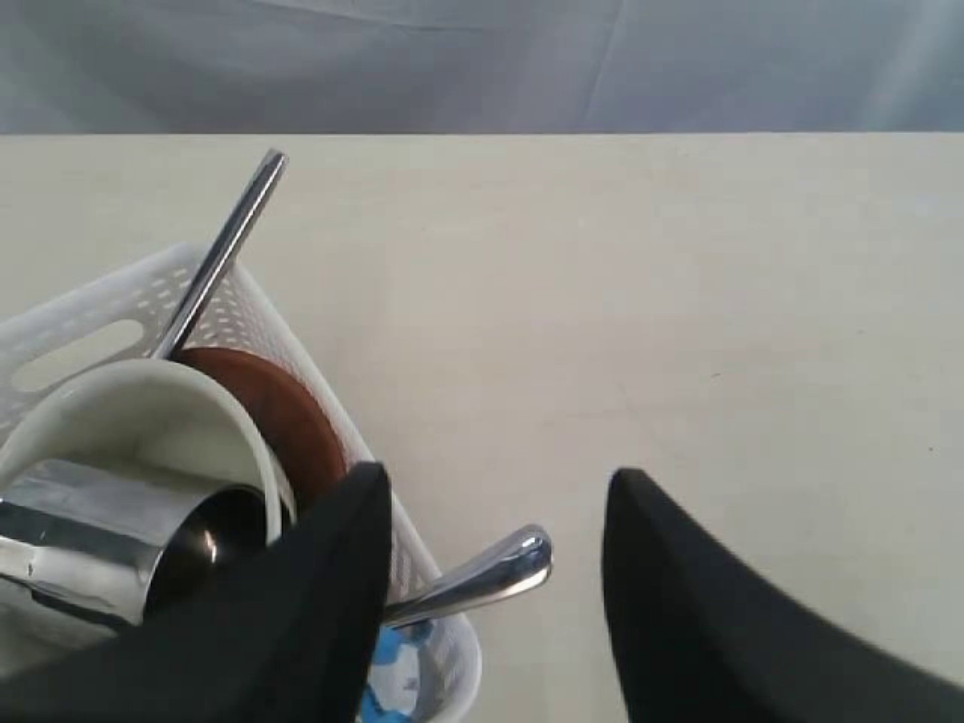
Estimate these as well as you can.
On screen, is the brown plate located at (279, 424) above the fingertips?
Yes
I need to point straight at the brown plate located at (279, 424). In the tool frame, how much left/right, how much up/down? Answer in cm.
Left by 7.9 centimeters, then down by 6.3 centimeters
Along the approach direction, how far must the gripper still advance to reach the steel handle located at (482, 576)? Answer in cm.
About 7.9 centimeters
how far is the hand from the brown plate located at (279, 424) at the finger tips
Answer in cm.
About 19.1 centimeters
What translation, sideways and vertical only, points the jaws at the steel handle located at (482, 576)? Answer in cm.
Left by 0.0 centimeters, then down by 7.0 centimeters
